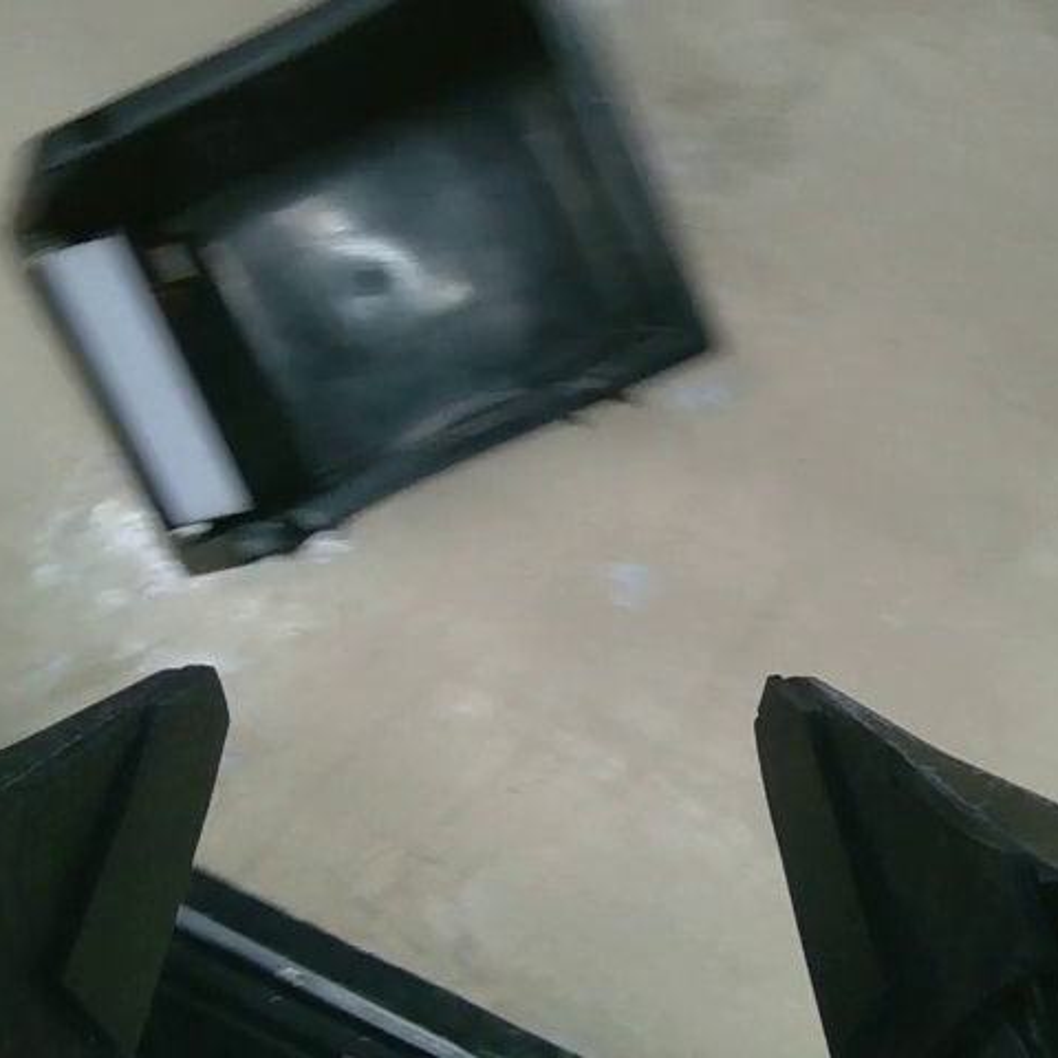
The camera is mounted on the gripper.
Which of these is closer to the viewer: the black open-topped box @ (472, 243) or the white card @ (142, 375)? the white card
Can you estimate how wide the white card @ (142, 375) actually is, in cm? 2.7 centimeters
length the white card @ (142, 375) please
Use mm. 85 millimeters
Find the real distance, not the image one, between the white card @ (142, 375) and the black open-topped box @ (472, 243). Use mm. 115 millimeters
